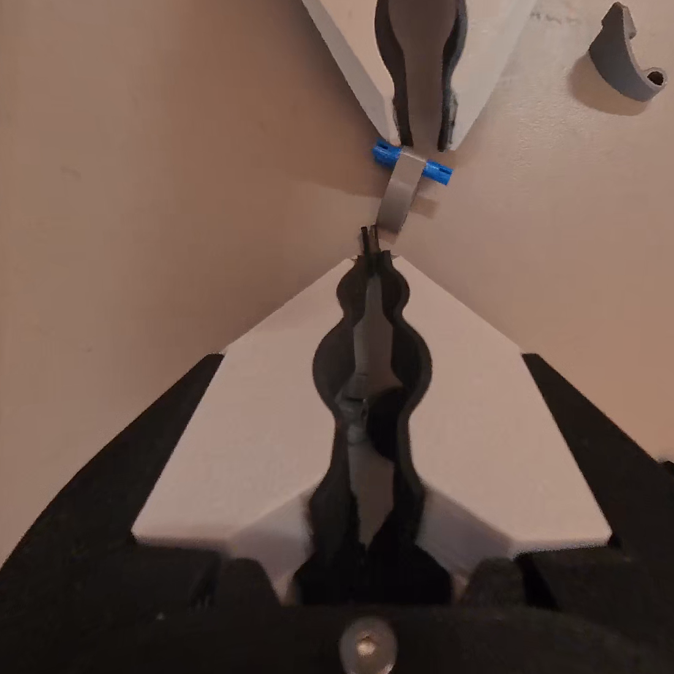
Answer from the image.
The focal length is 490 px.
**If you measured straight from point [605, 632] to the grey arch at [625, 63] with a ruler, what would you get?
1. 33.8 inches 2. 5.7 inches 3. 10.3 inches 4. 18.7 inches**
2.

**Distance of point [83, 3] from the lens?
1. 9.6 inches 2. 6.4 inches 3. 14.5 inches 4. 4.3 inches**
2.

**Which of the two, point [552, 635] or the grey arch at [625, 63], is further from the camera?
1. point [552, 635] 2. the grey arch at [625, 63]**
2.

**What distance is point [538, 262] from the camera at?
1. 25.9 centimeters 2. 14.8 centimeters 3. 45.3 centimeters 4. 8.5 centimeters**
2.

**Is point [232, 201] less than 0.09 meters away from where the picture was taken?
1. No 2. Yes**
1.

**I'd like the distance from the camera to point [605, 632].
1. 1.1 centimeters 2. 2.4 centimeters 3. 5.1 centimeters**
3.

